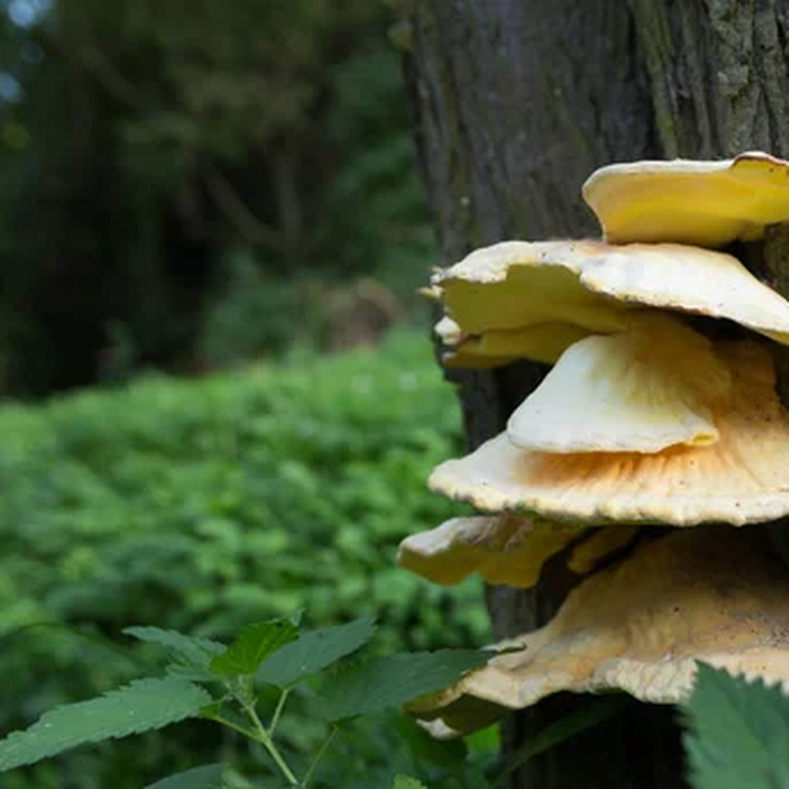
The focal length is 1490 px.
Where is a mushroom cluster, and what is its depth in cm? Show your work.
Pixel: (647, 445)
Edges: (610, 688), (688, 164)
Apparent size = √((688 − 610)² + (688 − 164)²) = 530 px
True size ≈ 24.3 cm
Distance from the camera = focal length × true size / apparent size = 1490 × 24.3 / 530 = 68.3 cm
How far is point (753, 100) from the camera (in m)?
0.72
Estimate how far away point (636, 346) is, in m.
0.69
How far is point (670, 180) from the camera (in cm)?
65.4
